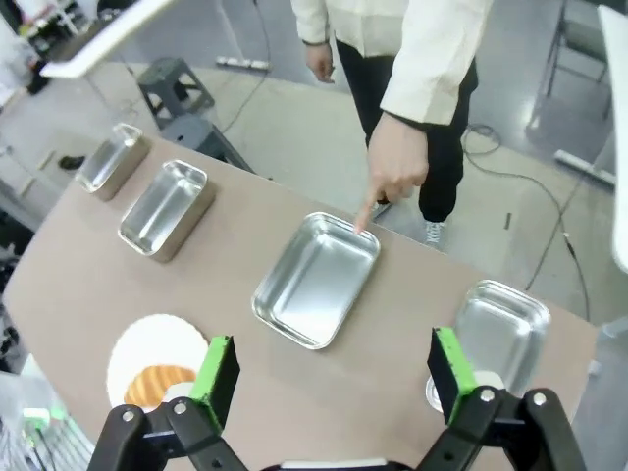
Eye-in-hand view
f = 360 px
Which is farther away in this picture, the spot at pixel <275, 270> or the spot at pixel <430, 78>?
The spot at pixel <275, 270>.
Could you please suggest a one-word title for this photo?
Pointing
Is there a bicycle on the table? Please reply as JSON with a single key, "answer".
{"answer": "no"}
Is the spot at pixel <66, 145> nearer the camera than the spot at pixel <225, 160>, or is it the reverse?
Looks like the spot at pixel <225, 160>.
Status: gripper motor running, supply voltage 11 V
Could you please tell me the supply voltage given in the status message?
The supply voltage is 11 V.
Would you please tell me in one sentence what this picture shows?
A person in a cream-coloured top points at a metal tray on a table that also holds other metal containers and a white plate, with two black and green gripper fingers in the foreground.
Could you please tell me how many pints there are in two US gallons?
16 US pints
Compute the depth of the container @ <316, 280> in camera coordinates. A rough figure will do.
I'd say 21 in.
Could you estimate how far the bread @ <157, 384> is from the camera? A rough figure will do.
Estimated at 19 in.
